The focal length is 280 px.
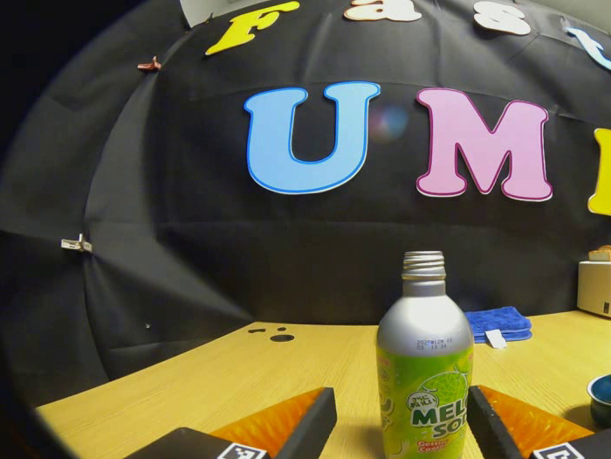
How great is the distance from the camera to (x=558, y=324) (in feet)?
1.268

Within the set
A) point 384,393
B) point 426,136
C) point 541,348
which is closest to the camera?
point 384,393

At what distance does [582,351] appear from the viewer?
0.751 feet

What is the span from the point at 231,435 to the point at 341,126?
22.48 inches

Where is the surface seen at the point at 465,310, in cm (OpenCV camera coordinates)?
(35.2, 20.8, 52.5)

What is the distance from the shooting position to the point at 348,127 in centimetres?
53.6

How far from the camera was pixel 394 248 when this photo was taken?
0.542m

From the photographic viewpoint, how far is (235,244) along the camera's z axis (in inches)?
23.82

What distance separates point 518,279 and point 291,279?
1.733 ft

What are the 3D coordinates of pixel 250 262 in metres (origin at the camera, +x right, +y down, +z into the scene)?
(-0.124, 0.078, 0.605)

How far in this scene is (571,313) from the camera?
44.2cm

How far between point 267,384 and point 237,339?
227 mm

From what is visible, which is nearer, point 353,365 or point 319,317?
point 353,365

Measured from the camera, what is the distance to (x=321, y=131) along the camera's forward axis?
0.549 metres

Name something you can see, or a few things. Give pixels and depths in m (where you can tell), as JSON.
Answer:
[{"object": "water bottle", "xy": [424, 371]}, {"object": "wooden table", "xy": [333, 363], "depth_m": 0.372}]

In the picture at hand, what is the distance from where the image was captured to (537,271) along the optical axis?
0.487m

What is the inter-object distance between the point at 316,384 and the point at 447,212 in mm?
440

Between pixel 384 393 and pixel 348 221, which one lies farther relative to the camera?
pixel 348 221
